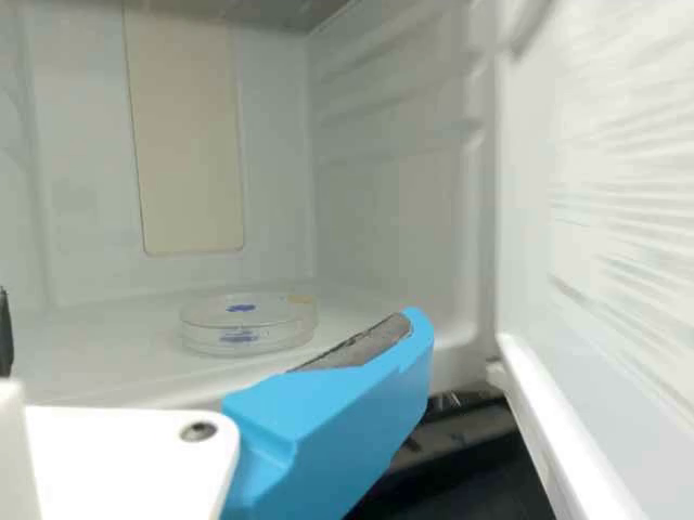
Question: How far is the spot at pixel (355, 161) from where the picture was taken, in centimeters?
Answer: It's roughly 46.1 cm from the lens.

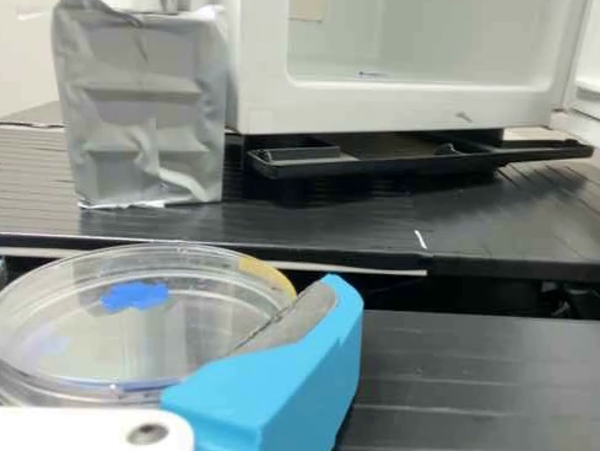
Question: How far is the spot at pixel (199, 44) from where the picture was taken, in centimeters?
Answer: It's roughly 32.1 cm from the lens.

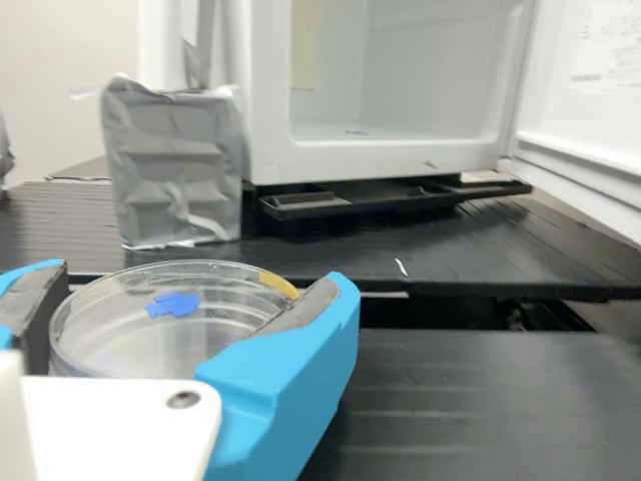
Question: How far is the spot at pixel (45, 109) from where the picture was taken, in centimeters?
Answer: It's roughly 90.3 cm from the lens.

